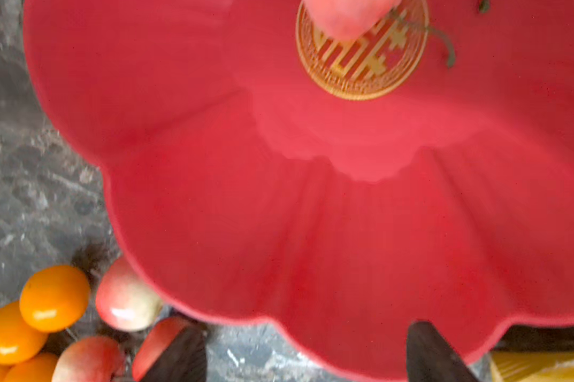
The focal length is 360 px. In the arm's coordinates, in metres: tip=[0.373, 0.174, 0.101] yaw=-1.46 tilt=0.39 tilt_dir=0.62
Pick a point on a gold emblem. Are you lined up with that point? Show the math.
Gold emblem: pixel (361, 66)
Where the gripper would land: (337, 241)
Gap right in the image ≈ 0.007 m
Gap up in the image ≈ 0.074 m
Image right, in the arm's axes = (cos(yaw), sin(yaw)) = (cos(-1.46), sin(-1.46)) = (0.111, -0.994)
Image up, in the arm's axes = (-sin(yaw), cos(yaw)) = (0.994, 0.111)
Move = gap right × image right + gap up × image up = 0.007 × (0.111, -0.994) + 0.074 × (0.994, 0.111) = (0.074, 0.001) m
Target = tip + move = (0.373, 0.174) + (0.074, 0.001) = (0.447, 0.175) m
Length of the move = √(0.074² + 0.001²) = 0.074 m
Lined up (within 0.02 m)? 0.074 ≥ 0.02, so no
